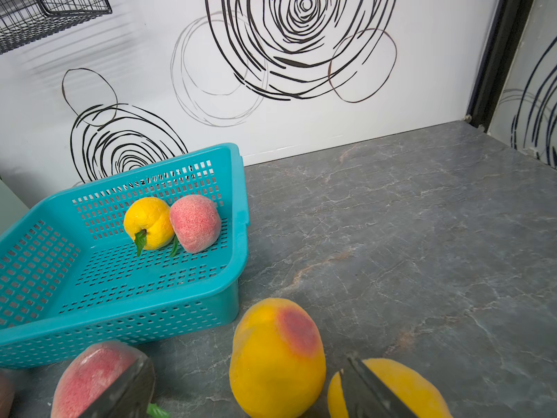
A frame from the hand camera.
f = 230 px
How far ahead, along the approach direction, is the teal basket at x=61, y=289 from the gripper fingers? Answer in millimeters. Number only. 208
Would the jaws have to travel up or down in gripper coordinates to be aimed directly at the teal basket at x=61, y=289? down
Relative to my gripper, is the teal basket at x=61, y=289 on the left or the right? left
